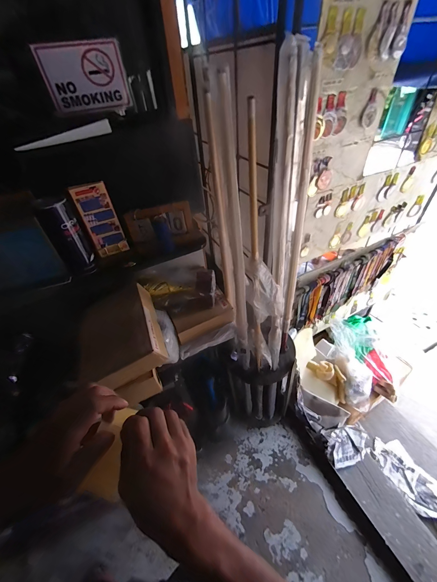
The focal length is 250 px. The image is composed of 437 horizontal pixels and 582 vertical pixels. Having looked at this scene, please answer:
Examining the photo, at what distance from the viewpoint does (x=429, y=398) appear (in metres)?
1.718

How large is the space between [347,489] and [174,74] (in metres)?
1.672

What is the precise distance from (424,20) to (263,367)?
1.228 metres

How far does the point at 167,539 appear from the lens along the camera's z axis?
250 millimetres

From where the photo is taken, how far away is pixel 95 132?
1.837 feet

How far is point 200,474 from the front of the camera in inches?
46.58

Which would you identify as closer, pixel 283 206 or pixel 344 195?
pixel 283 206

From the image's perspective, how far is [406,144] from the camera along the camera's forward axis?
0.965m

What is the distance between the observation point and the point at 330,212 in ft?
3.176

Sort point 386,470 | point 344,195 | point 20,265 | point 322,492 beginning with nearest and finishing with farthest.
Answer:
point 20,265, point 344,195, point 322,492, point 386,470

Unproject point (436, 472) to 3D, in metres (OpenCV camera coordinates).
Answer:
(1.102, 0.915, 1.241)

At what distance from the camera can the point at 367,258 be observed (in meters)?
1.236

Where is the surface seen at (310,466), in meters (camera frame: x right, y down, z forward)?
(0.438, 0.841, 1.172)

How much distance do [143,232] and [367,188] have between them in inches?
35.06

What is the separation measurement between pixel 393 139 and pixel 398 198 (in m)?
0.254

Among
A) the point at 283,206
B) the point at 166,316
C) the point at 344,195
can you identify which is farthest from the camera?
the point at 344,195

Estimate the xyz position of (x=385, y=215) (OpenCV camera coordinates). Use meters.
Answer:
(0.775, -0.351, 1.139)

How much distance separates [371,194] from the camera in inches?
39.95

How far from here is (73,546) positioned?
3.326 feet

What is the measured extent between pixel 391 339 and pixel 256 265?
215.3 centimetres

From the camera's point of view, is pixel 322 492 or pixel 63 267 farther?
pixel 322 492

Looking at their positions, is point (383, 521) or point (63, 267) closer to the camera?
point (63, 267)

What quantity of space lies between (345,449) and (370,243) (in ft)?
3.293
